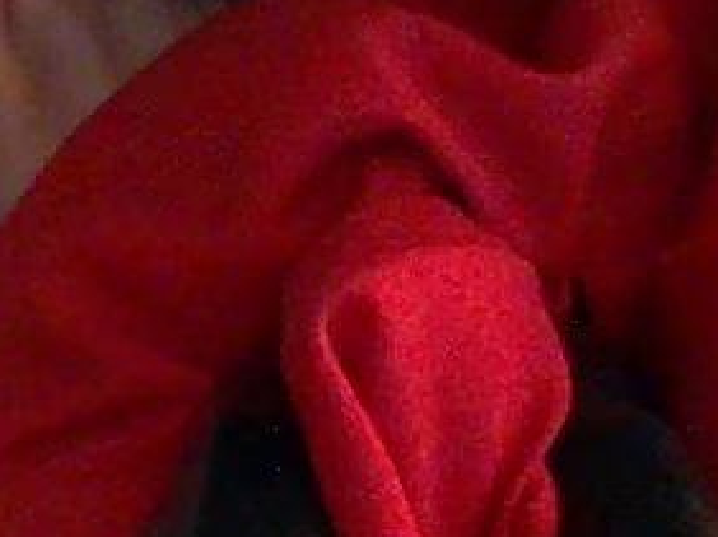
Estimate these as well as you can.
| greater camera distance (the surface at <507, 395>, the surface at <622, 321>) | the surface at <622, 321> |
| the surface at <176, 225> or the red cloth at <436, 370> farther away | the surface at <176, 225> |
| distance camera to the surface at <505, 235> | 90 millimetres |
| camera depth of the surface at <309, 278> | 70 millimetres |
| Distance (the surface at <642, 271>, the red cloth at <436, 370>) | 35 millimetres |
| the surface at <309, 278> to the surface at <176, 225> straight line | 27 millimetres |
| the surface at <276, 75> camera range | 96 millimetres |
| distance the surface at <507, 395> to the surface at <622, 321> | 30 millimetres |
